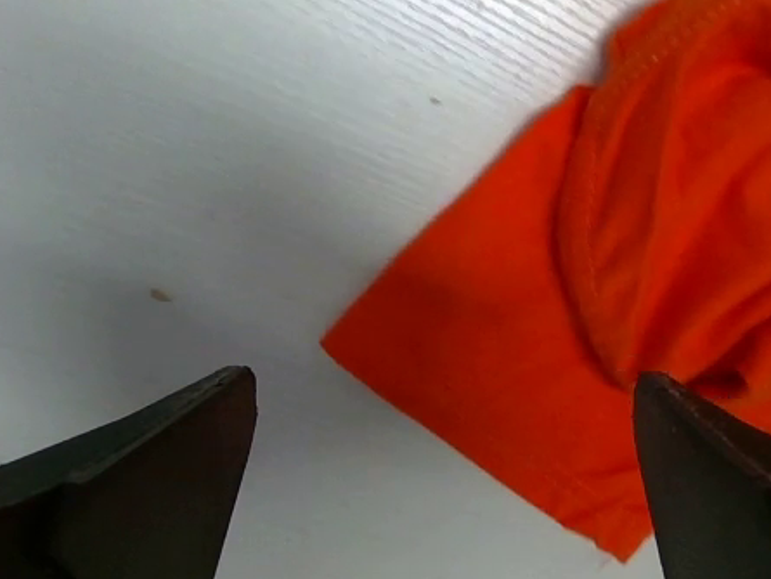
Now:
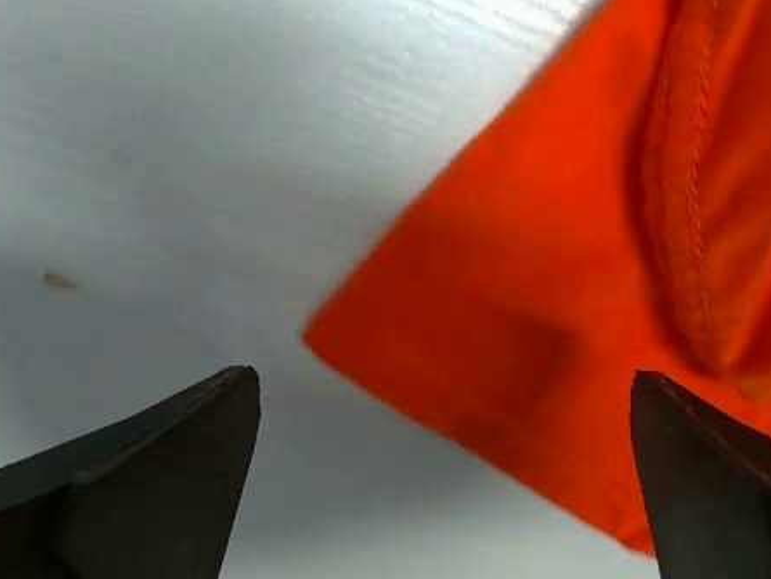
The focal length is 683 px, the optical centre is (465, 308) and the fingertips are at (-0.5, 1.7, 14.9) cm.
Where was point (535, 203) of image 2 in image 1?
[487, 253]
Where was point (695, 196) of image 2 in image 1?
[590, 253]
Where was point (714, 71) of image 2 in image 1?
[599, 169]
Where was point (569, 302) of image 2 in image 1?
[513, 324]
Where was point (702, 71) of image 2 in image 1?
[592, 169]
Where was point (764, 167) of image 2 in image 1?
[630, 234]
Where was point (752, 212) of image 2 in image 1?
[625, 265]
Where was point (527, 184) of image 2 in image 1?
[482, 241]
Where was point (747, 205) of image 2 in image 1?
[621, 260]
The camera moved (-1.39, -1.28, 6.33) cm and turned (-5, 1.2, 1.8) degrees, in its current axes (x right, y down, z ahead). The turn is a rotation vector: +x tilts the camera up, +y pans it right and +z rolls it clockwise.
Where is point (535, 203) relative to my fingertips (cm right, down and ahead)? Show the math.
Same point in image 1: (487, 253)
Lens distortion: small
Without the rotation = (487, 253) rotated by (5, -1.2, -1.8) degrees = (470, 192)
Shift in x = 470 − 535 = -65 px
Pixels from centre = 470 − 465 = 5 px
Depth = (focal length × move right − pixels from centre × move ahead) / shift = (683 × (-1.39) − 5 × 6.33) / (-65) = (-949.37 − 31.65) / (-65) = -981.02 / (-65) = 15.1 cm
Right of the camera = (x − centre x) × depth / focal length = (535 − 465) × 15.1 / 683 = 1.5 cm
Down from the camera = (y − centre y) × depth / focal length = (203 − 308) × 15.1 / 683 = -2.3 cm
From the fingertips = (right, down, depth) − fingertips = (1.5, -2.3, 15.1) − (-0.5, 1.7, 14.9) = (2.0, -4.0, 0.2) cm
Between the fingers? no
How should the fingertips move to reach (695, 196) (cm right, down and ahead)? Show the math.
Same point in image 1: (590, 253)
Lens distortion: small
Without the rotation = (590, 253) rotated by (5, -1.2, -1.8) degrees = (574, 189)
Shift in x = 574 − 695 = -121 px
Pixels from centre = 574 − 465 = 109 px
Depth = (focal length × move right − pixels from centre × move ahead) / shift = (683 × (-1.39) − 109 × 6.33) / (-121) = (-949.37 − 689.97) / (-121) = -1639.34 / (-121) = 13.5 cm
Right of the camera = (x − centre x) × depth / focal length = (695 − 465) × 13.5 / 683 = 4.5 cm
Down from the camera = (y − centre y) × depth / focal length = (196 − 308) × 13.5 / 683 = -2.2 cm
From the fingertips = (right, down, depth) − fingertips = (4.5, -2.2, 13.5) − (-0.5, 1.7, 14.9) = (5.0, -3.9, -1.4) cm
Between the fingers? no
